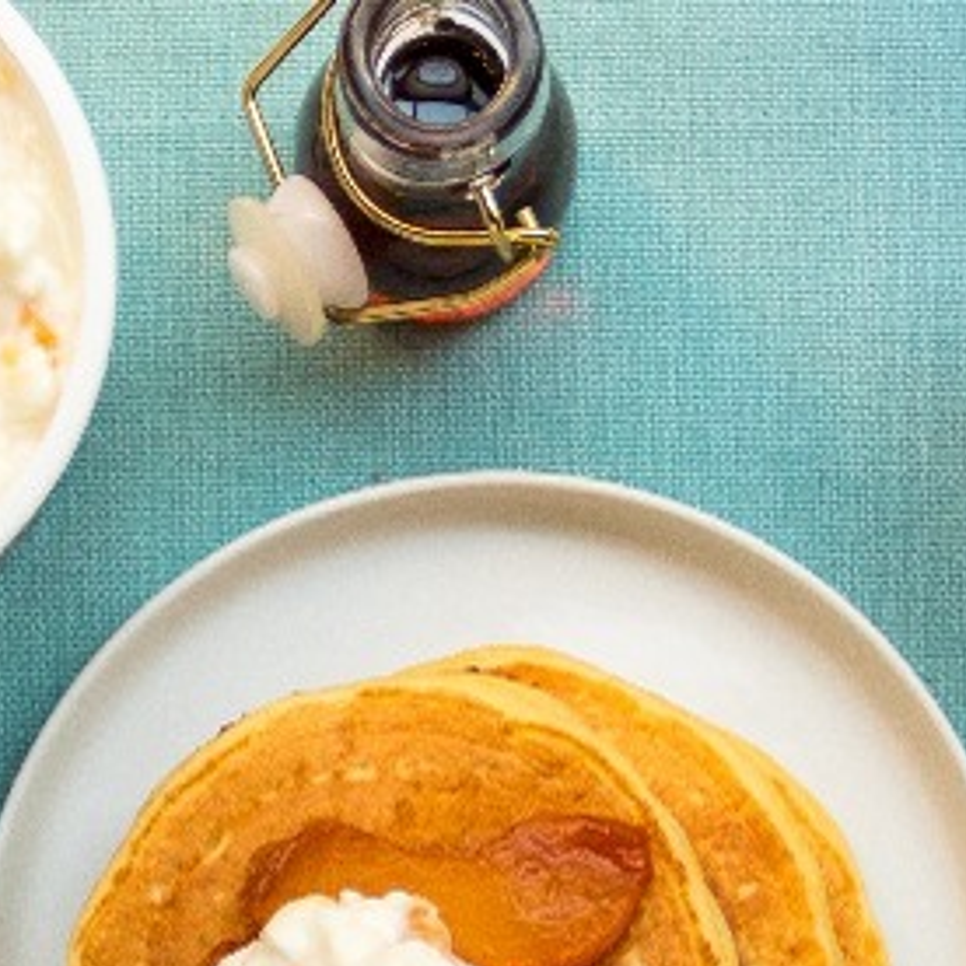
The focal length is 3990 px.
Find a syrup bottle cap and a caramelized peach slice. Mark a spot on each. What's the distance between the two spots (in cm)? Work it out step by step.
Syrup bottle cap: pixel (295, 257), depth ≈ 63.9 cm
Caramelized peach slice: pixel (484, 890), depth ≈ 62.6 cm
Offset across the image ≈ 10.5 cm
Depth offset = 63.9 − 62.6 = 1.3 cm
Distance = √(offset across the image² + depth offset²) = √(10.5² + 1.3²) = 10.6 cm
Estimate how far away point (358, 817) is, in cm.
63.9
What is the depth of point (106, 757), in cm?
67.5
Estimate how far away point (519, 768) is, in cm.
63.4
